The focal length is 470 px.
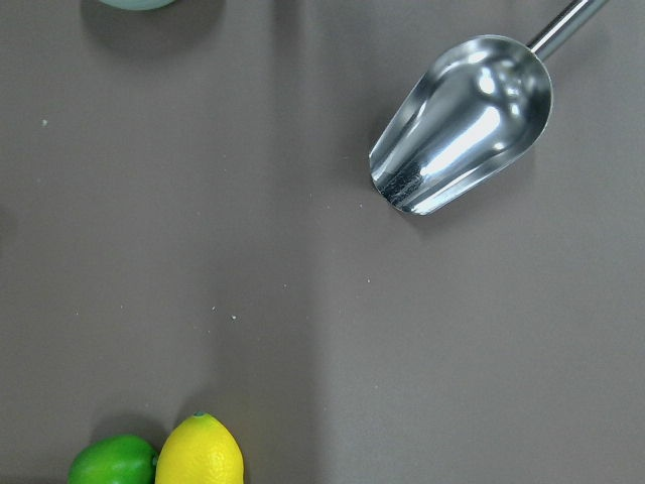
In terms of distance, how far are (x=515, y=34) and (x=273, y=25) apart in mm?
207

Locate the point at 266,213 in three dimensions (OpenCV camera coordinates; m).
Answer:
(-0.050, -0.024, 0.402)

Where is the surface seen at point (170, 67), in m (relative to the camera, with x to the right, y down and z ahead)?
(-0.137, -0.155, 0.415)

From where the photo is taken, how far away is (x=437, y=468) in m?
0.38

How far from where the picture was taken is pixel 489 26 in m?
0.39

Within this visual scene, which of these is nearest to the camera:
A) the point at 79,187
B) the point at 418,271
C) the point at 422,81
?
the point at 422,81

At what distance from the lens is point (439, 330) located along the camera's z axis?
1.262 feet

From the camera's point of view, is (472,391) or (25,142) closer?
(472,391)

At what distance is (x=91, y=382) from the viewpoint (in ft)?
1.34

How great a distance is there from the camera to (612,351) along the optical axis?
14.66 inches

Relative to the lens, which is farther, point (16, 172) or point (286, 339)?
point (16, 172)

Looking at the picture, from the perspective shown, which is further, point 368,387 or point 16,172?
point 16,172

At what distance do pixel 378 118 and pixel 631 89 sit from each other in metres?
0.21

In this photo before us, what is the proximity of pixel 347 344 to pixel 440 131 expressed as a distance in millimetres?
189

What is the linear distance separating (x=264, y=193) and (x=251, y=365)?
0.15m

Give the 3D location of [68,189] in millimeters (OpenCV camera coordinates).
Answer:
(-230, -46, 418)

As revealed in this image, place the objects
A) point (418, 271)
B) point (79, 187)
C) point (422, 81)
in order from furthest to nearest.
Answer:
point (79, 187)
point (418, 271)
point (422, 81)

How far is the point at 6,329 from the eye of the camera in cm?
41.7

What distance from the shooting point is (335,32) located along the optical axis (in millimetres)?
404

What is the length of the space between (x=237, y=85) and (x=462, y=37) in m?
0.20

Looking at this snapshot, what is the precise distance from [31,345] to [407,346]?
1.086ft

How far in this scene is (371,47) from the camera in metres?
0.40

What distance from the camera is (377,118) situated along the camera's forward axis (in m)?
0.40
